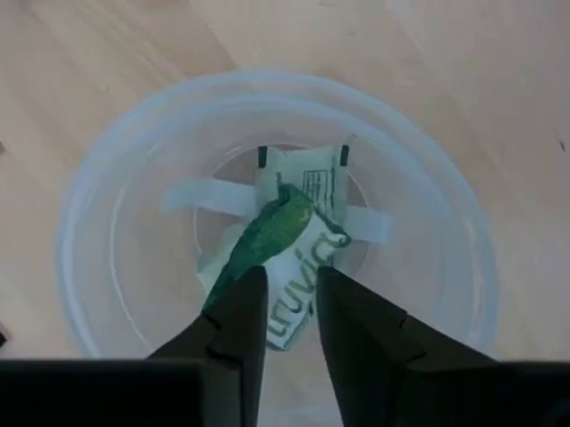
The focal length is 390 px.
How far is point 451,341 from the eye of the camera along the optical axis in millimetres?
67

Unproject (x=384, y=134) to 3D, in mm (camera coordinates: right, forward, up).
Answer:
(32, 130, 26)

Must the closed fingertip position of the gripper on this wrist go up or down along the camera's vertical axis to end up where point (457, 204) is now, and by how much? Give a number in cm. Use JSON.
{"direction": "up", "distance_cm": 2.2}

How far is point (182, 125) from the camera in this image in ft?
0.450

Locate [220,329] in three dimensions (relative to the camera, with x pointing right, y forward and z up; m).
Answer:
(-0.012, 0.067, -0.021)

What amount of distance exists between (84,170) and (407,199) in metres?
0.122

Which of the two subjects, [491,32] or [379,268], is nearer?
[491,32]

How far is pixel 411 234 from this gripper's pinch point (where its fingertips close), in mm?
54

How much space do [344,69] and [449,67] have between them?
31mm

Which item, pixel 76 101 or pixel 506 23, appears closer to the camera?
pixel 506 23

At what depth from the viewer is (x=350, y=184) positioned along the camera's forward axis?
5.37 inches

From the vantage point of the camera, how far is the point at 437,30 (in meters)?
0.120

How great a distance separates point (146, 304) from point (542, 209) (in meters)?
0.152

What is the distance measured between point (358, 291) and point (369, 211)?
5.4 cm

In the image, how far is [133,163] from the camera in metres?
0.144

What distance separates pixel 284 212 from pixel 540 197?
85 mm

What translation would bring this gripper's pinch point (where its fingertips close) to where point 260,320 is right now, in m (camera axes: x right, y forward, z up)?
(-0.006, -0.030, -0.003)

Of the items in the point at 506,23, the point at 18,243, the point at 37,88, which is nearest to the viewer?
the point at 506,23

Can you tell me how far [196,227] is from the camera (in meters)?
0.147

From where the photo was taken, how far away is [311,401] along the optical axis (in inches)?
6.50

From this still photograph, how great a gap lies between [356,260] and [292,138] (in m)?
0.050

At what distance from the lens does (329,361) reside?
0.095 meters

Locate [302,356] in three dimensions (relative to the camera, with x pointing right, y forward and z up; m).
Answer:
(0.007, 0.159, -0.059)

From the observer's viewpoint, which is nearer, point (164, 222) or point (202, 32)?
point (202, 32)

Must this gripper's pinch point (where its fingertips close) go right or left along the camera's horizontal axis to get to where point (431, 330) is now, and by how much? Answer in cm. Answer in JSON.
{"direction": "right", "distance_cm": 2.5}

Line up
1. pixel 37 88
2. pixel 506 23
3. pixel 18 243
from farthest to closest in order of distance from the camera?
1. pixel 18 243
2. pixel 37 88
3. pixel 506 23

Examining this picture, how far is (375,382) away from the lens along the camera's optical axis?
6.9 centimetres
